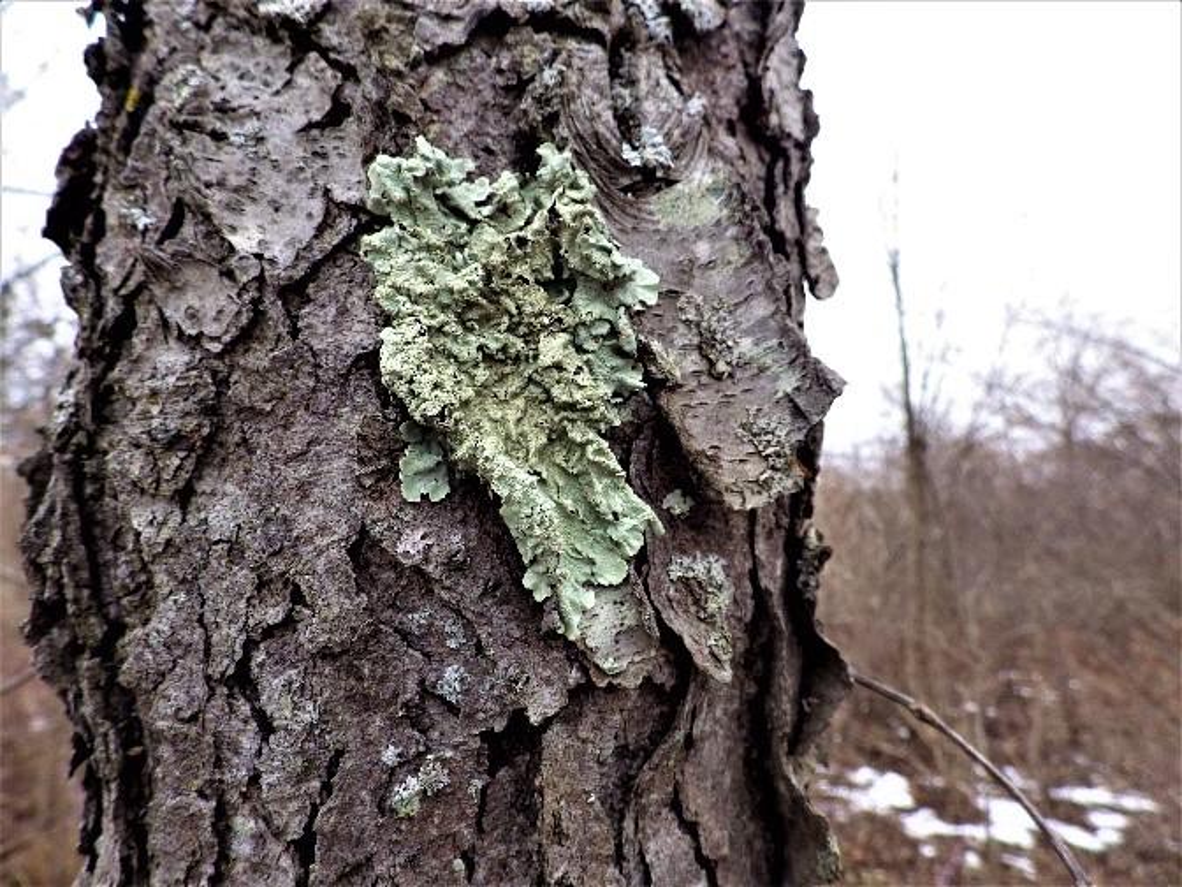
Check whether the distance from the camera to the gray-green lichen crust exceeds 0.1 meters.
(A) No (B) Yes
(B)
Say the depth of point x=382, y=109.
(A) 1.154 meters (B) 0.641 meters (C) 0.356 meters (D) 0.197 meters
(D)
Distance of point x=138, y=340 from the lens?
(A) 0.092 meters (B) 0.199 meters
(B)
Estimate the distance that separates the gray-green lichen crust at pixel x=514, y=352 and point x=375, y=194.
(A) 0.029 meters (B) 0.087 meters (C) 0.017 meters (D) 0.050 meters
(D)
Point x=375, y=194 — depth?
(A) 0.095 meters (B) 0.193 meters (C) 0.047 meters (D) 0.393 meters
(B)
Distance from camera to point x=565, y=741: does it exceed 0.4 meters?
(A) Yes (B) No
(B)
